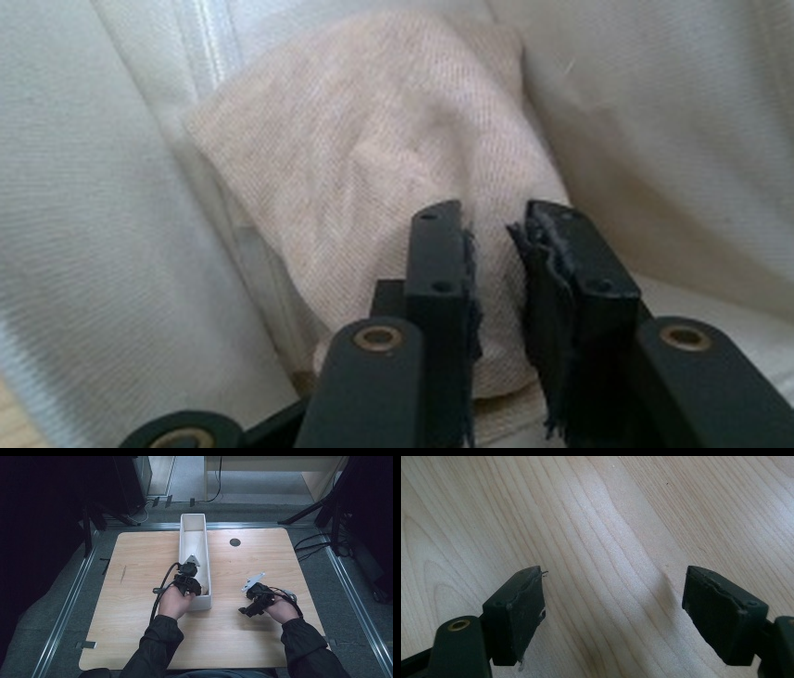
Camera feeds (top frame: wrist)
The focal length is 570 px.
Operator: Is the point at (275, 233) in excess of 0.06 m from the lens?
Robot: yes
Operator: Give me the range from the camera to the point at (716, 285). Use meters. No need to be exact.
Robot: It's 0.09 m away.
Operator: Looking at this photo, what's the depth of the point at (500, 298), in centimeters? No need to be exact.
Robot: Roughly 10 cm from the viewpoint.
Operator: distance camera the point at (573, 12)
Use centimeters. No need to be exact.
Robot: The camera is 11 cm from the point at (573, 12).
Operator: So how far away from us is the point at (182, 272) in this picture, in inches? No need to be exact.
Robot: About 4 in.
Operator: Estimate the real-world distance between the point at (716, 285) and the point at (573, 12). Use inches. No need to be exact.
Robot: It comes to 2 in.
